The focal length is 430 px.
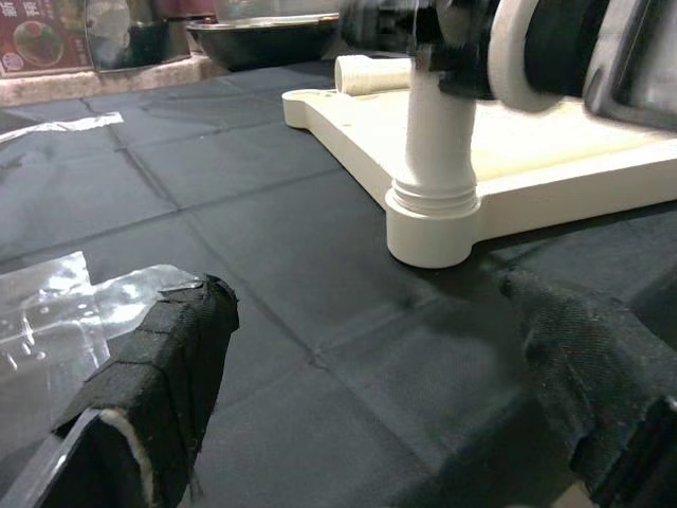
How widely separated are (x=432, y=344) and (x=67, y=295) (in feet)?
0.620

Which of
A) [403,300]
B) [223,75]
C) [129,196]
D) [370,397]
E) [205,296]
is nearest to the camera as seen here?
[205,296]

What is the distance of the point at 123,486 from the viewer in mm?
63

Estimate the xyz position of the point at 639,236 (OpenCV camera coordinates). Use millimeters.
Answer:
(185, -11, 260)

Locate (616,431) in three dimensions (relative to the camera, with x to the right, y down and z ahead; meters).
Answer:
(0.042, 0.027, 0.065)

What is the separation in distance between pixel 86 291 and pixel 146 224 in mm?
81

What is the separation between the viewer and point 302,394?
0.167m

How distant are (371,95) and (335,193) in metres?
0.188

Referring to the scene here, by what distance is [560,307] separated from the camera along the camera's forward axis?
8.3 cm

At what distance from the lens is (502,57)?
0.143m

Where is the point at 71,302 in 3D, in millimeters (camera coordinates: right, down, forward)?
(-136, 25, 224)

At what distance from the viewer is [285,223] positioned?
293mm

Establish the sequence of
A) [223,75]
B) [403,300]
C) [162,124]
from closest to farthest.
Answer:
[403,300] → [162,124] → [223,75]

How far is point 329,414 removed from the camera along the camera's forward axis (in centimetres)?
15.9

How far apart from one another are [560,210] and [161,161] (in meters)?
0.352

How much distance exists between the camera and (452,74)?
0.178m

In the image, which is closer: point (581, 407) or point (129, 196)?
point (581, 407)

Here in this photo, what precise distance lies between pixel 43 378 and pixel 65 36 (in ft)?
2.663

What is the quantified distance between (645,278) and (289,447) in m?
0.201

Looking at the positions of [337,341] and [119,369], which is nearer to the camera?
[119,369]

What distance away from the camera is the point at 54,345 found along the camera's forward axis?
19.6 centimetres

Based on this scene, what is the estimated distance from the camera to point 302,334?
195 millimetres

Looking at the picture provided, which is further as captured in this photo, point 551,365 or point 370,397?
point 370,397
